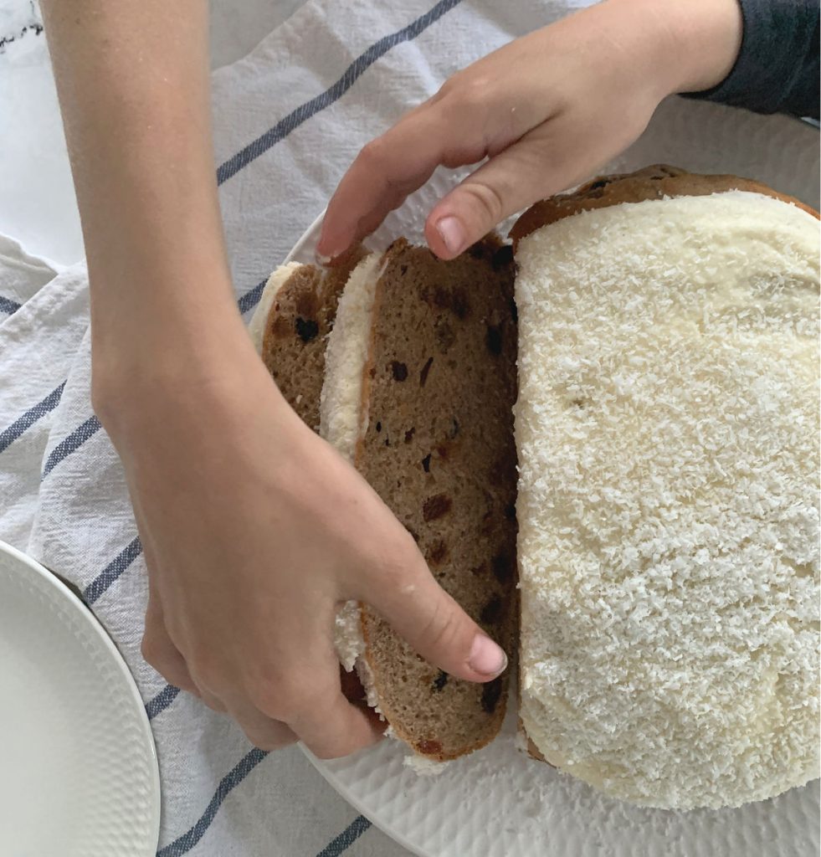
- What distance is the sliced bun near column 433, row 463 from the camera at?
- 15.2 inches
- Depth to the surface at column 424, row 24, please.
- 17.7 inches
- what's the real distance the surface at column 731, row 625 to the sliced bun near column 433, row 463
- 4.1 inches
- depth of the surface at column 697, row 592
- 13.4 inches
- depth of the surface at column 731, row 625
- 13.4 inches
